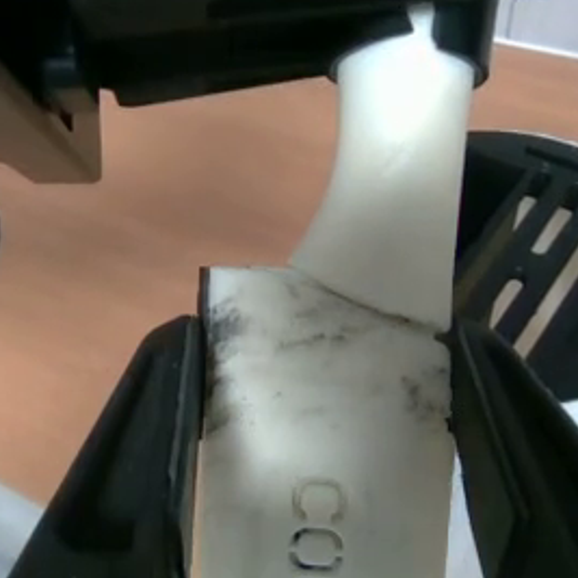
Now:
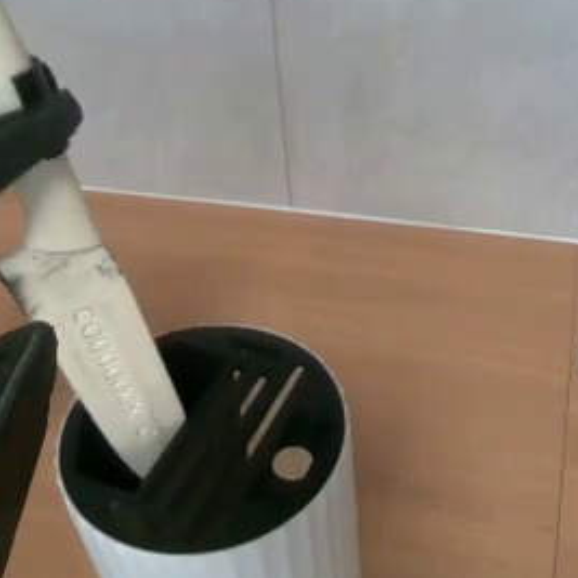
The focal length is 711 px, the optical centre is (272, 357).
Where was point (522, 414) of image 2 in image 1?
out of view
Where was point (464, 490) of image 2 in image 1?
out of view
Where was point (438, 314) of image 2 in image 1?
out of view
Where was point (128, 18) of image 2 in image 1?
out of view
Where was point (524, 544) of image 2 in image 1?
out of view
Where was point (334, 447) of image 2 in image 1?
out of view
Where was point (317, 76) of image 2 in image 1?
out of view
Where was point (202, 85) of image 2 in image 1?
out of view
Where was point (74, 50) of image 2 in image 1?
out of view
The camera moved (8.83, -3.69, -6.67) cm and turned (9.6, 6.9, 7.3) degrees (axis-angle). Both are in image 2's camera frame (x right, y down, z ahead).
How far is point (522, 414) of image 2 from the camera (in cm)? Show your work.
Same point in image 1: out of view, so can't triangulate
Depth ≈ 60.8 cm
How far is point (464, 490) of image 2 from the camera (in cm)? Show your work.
Same point in image 1: out of view, so can't triangulate
Depth ≈ 55.8 cm
